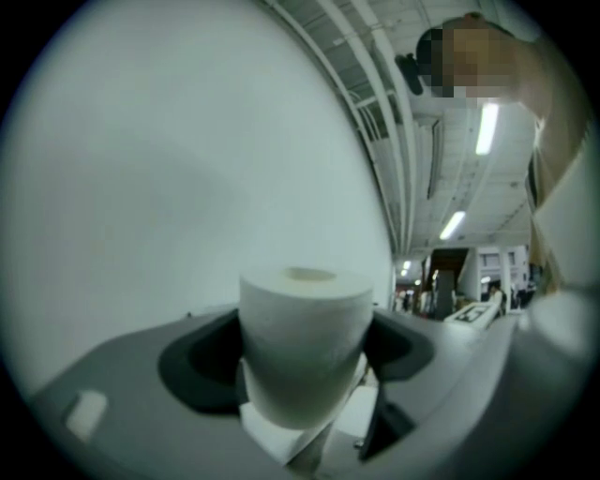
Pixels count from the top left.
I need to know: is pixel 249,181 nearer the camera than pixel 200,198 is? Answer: no
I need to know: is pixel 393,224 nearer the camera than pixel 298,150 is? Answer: no
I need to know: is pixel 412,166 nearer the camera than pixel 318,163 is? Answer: no
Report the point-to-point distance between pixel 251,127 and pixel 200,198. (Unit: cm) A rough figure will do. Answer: 21
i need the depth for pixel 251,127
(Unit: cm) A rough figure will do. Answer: 26
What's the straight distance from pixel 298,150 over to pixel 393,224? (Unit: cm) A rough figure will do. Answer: 270
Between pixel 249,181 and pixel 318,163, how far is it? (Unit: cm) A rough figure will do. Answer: 33
